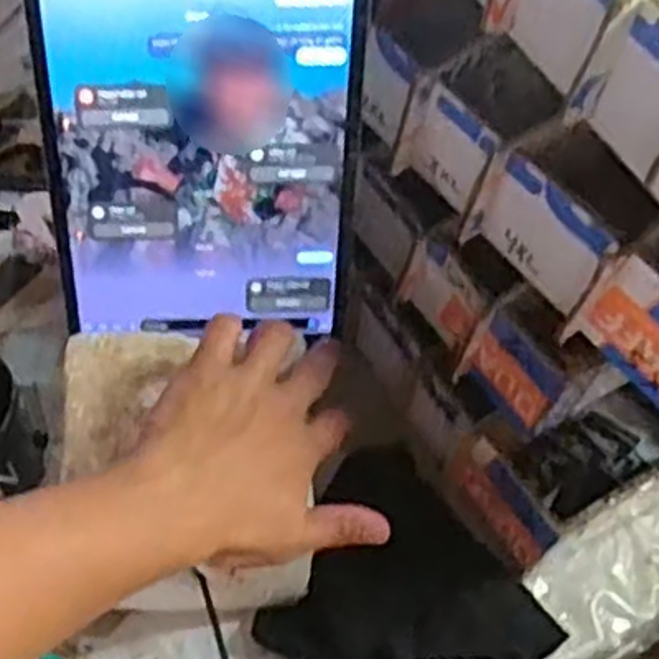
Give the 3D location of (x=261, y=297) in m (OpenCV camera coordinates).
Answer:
(-0.040, -0.018, 0.585)

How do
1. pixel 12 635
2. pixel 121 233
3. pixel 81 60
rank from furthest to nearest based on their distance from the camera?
pixel 121 233 → pixel 81 60 → pixel 12 635

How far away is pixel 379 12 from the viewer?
0.583m

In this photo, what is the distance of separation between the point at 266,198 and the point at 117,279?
97 mm

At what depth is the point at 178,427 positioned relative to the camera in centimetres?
47.7

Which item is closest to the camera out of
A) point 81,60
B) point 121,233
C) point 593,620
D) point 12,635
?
point 12,635

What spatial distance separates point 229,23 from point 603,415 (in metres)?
0.355

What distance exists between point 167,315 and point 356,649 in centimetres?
22.2

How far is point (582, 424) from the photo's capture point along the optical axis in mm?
682

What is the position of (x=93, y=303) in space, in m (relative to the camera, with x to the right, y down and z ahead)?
(-0.137, -0.015, 0.579)

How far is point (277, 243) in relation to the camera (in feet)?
1.865

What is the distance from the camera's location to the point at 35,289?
73.1cm

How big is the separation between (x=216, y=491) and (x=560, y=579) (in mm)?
279

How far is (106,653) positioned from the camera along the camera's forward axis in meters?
0.590

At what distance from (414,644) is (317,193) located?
26.7 centimetres

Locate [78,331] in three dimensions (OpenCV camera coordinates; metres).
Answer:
(-0.148, 0.001, 0.589)

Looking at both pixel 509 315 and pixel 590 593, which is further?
pixel 590 593

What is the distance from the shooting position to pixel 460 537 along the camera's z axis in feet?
2.001

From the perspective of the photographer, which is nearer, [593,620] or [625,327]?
[625,327]

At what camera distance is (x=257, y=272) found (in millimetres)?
577

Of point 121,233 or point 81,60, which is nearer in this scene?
point 81,60

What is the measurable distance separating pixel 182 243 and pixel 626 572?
34.3 cm

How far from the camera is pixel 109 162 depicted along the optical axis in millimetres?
532
